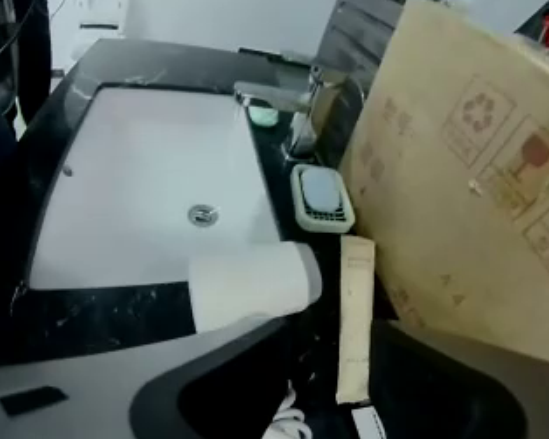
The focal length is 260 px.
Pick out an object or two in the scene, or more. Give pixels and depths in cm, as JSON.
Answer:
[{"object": "pale wooden stick", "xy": [355, 308], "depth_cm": 28.8}]

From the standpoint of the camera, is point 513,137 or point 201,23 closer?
point 513,137

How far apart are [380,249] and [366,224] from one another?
0.150ft

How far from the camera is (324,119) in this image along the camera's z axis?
1.365 ft

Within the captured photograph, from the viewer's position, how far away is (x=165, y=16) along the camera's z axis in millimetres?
1713

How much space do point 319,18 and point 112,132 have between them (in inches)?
88.53

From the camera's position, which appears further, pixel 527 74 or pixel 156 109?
pixel 156 109

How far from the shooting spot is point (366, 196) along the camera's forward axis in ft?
1.216

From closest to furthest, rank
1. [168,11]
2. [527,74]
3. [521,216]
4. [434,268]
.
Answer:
1. [527,74]
2. [521,216]
3. [434,268]
4. [168,11]

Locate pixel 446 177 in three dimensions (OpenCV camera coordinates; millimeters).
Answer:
(166, -40, 219)

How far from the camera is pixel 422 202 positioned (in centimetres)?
25.9

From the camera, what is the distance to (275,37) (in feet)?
6.715

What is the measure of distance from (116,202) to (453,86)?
0.531 meters

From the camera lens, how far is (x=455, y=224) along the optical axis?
0.714 feet

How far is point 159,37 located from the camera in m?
1.843

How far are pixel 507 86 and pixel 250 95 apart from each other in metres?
0.303

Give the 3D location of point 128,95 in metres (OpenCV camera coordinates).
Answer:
(-0.321, -0.255, 0.515)

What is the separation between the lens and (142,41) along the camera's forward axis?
2.151 feet
